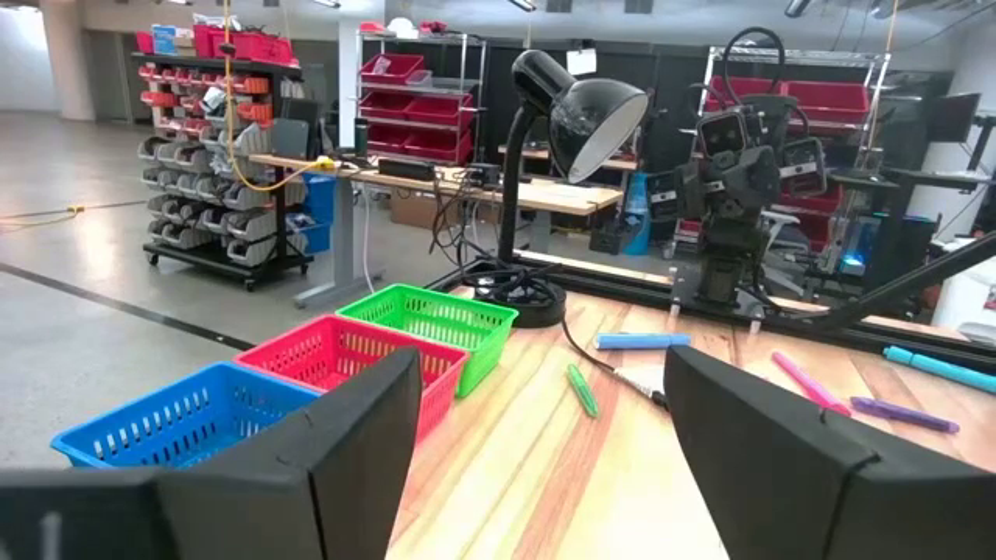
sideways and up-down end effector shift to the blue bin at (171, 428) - 23.5 centimeters left; 15.2 centimeters down
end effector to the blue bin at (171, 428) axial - 18.7 centimeters
